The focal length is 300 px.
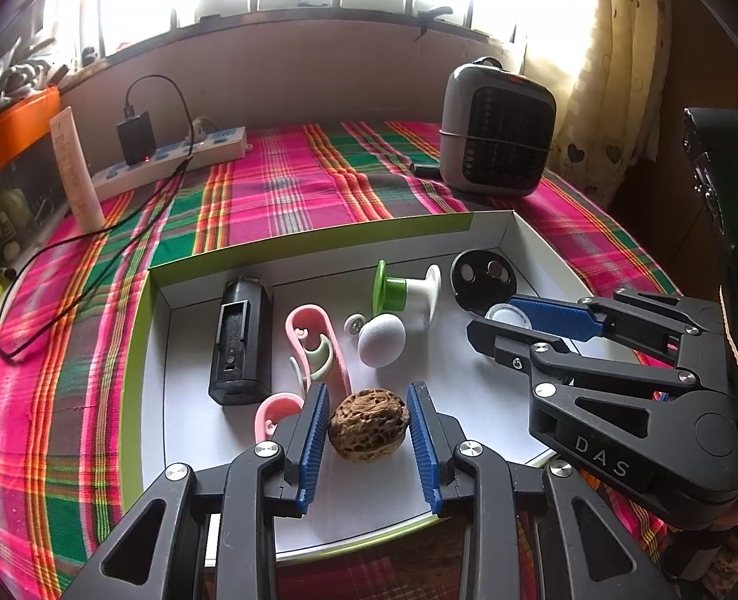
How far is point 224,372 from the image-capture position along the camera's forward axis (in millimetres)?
116

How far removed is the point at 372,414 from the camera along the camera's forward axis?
0.323 ft

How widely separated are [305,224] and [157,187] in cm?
22.4

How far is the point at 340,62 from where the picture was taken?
1.328ft

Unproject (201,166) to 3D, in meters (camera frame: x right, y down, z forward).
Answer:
(-0.204, -0.165, 0.308)

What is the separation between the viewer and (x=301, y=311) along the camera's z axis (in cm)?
14.3

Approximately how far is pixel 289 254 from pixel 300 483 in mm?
124

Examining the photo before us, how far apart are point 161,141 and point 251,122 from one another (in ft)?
0.532

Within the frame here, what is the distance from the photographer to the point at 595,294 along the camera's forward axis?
0.651 feet

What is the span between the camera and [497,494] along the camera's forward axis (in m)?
0.056

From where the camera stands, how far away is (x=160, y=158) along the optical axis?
0.946 ft

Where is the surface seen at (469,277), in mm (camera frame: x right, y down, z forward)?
(57, -13, 167)

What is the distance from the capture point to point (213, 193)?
25.8 cm

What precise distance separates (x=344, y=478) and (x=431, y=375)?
0.065 m

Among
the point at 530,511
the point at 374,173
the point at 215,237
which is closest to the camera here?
the point at 530,511

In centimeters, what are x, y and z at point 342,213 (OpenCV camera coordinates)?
(-2.1, -6.9, 23.8)

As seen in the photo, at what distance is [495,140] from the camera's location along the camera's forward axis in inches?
9.11

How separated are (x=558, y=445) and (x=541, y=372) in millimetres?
30

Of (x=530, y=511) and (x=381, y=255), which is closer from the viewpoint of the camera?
(x=530, y=511)

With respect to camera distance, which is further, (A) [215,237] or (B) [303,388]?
(A) [215,237]

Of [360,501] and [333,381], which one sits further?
[333,381]

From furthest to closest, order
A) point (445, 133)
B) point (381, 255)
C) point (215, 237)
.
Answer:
point (445, 133), point (215, 237), point (381, 255)

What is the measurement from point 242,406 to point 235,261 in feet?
0.254
